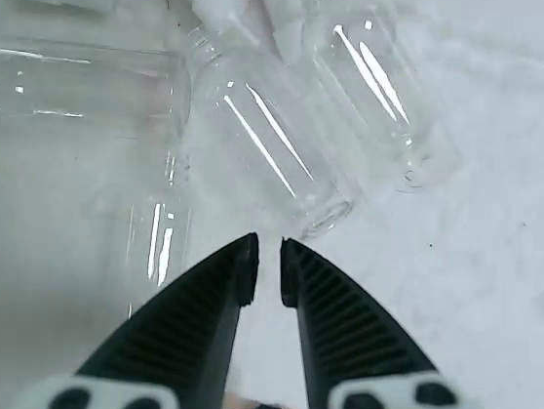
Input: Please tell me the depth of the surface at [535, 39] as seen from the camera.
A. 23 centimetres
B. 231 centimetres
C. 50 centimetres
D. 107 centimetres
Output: A
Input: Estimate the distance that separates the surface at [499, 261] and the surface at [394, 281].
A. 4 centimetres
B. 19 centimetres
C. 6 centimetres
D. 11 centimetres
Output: C
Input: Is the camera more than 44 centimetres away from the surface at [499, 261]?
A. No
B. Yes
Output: A
